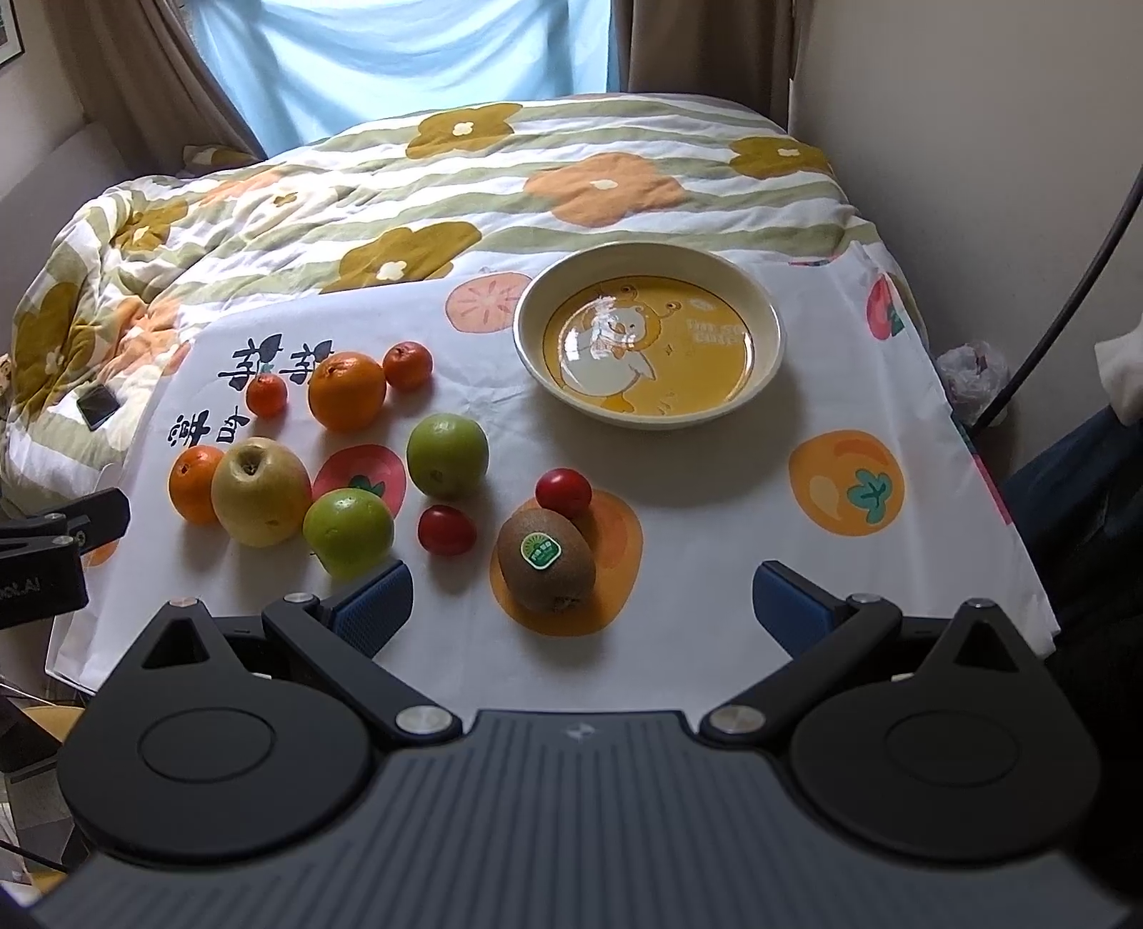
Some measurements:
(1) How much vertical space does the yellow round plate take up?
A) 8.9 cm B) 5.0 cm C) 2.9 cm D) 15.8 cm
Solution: C) 2.9 cm
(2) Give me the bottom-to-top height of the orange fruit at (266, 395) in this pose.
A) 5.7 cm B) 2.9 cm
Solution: B) 2.9 cm
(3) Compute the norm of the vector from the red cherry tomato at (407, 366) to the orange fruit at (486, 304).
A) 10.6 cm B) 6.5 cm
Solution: A) 10.6 cm
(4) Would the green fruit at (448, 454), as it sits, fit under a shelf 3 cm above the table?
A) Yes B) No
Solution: B) No
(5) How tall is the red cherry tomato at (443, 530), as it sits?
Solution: 2.2 cm
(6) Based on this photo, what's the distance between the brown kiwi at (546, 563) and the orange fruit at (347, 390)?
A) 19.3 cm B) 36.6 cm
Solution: A) 19.3 cm
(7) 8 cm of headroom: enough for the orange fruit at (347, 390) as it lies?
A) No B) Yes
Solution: B) Yes
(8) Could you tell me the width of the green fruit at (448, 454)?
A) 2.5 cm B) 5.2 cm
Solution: B) 5.2 cm
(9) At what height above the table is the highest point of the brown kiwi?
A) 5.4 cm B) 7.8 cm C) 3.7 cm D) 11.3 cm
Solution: C) 3.7 cm
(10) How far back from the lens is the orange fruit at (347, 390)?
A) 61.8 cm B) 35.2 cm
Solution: B) 35.2 cm
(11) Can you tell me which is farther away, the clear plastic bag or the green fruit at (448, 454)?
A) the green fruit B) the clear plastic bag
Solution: B) the clear plastic bag
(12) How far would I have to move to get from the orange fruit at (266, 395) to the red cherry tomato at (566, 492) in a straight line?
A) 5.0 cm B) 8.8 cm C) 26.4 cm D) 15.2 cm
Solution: C) 26.4 cm
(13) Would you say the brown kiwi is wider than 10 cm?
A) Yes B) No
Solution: B) No
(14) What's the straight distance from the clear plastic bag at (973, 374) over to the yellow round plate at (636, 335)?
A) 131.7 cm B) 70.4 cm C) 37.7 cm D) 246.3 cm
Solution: B) 70.4 cm
